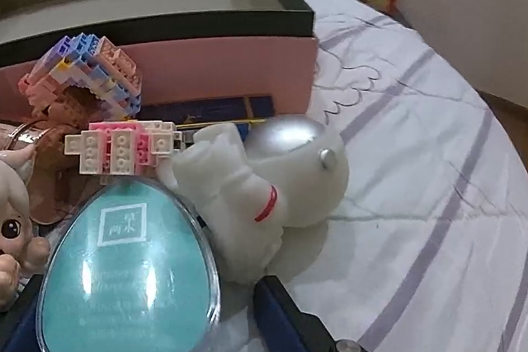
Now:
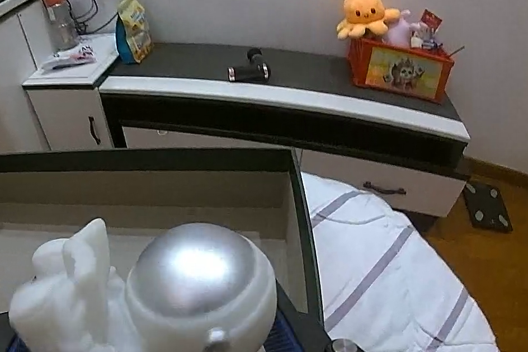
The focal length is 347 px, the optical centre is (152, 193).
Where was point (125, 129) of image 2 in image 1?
hidden
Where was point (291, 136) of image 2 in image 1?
hidden
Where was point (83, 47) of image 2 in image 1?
out of view
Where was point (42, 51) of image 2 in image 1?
out of view
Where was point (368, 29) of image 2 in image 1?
out of view
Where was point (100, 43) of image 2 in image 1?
out of view
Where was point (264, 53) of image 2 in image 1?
out of view
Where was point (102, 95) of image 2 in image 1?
hidden
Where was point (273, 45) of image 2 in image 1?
out of view
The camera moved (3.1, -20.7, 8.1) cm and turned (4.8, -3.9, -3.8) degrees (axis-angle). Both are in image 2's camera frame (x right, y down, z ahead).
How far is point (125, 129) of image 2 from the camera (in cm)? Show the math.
In image 1: hidden, so can't triangulate
Depth ≈ 115.2 cm
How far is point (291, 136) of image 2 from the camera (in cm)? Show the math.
In image 1: hidden, so can't triangulate
Depth ≈ 93.6 cm
